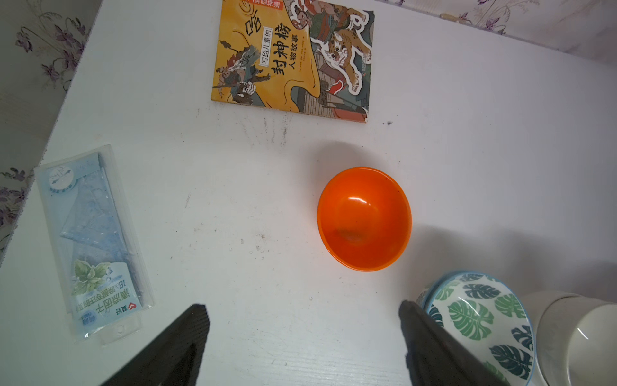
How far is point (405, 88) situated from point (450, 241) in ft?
0.75

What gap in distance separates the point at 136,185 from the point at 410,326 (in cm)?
33.1

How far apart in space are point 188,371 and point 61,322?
29.9cm

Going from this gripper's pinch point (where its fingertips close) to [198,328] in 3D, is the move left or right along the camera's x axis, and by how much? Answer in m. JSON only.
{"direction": "left", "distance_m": 0.043}

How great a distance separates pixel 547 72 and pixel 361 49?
344mm

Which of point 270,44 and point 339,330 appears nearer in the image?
point 339,330

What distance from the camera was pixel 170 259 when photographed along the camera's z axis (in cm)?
27.2

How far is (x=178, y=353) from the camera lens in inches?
2.93

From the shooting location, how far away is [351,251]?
0.878 ft

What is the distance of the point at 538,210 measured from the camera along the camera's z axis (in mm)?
335

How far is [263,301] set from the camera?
274 millimetres

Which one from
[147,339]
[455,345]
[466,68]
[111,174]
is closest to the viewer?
[455,345]

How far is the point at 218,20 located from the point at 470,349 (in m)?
0.54

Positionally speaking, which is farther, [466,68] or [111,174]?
[466,68]

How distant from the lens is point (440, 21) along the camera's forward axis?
1.228ft

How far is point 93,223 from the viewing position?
26.7 centimetres

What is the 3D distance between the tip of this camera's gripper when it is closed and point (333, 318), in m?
0.21

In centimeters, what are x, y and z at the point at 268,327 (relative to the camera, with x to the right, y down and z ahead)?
(-4.5, 16.0, 27.0)

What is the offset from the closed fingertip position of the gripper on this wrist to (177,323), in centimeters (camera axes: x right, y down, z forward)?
(-4.7, -0.4, -1.5)

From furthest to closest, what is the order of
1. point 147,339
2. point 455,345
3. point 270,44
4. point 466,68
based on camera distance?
1. point 466,68
2. point 270,44
3. point 147,339
4. point 455,345

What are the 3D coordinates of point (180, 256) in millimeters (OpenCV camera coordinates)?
(-157, 78, 273)

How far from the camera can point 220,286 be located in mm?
272

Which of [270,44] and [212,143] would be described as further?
[270,44]

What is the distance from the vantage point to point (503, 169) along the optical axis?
0.34 m

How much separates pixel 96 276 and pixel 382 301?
354mm

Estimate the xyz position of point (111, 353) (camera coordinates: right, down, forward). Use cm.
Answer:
(-22.3, 17.6, 24.9)

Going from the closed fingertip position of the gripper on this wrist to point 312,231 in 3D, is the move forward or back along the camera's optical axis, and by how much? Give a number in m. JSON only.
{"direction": "forward", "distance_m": 0.199}
